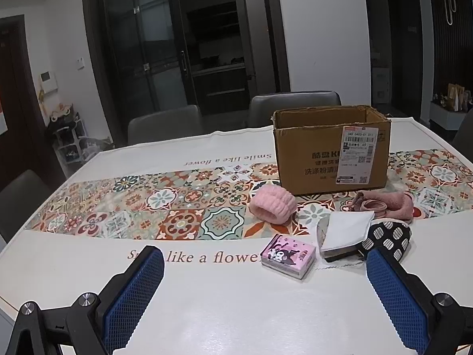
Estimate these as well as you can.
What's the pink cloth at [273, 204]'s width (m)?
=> Looks like 0.075 m.
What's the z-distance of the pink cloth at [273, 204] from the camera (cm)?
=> It's 42.8 cm away.
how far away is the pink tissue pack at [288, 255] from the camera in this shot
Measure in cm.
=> It's 35.4 cm away.
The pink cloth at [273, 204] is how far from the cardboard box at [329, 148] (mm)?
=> Estimated: 154 mm.
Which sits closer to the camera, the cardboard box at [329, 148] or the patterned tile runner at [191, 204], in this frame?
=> It looks like the cardboard box is nearer.
